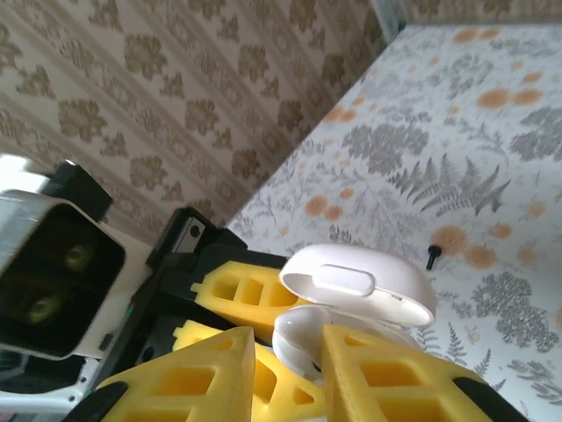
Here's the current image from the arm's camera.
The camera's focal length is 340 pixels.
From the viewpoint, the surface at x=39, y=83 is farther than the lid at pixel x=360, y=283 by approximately 396 mm.
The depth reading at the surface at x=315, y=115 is 771 mm.
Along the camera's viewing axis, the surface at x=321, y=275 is 96 mm out.
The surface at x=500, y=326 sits 340 mm from the camera.
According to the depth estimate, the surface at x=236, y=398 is 61 mm from the camera.
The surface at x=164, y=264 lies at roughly 150 mm from the camera.
